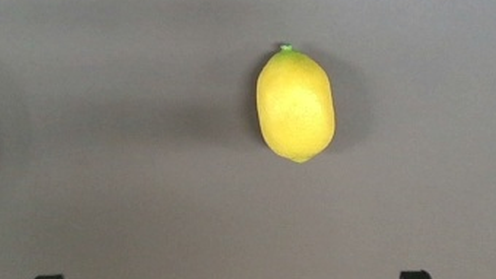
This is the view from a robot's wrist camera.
In the real world, the longest dimension of the lemon at pixel 292,86 is about 9.1 cm.
Measured across, the lemon at pixel 292,86 comes to 5.8 cm.
The camera sees the lemon at pixel 292,86 at a depth of 41.9 cm.
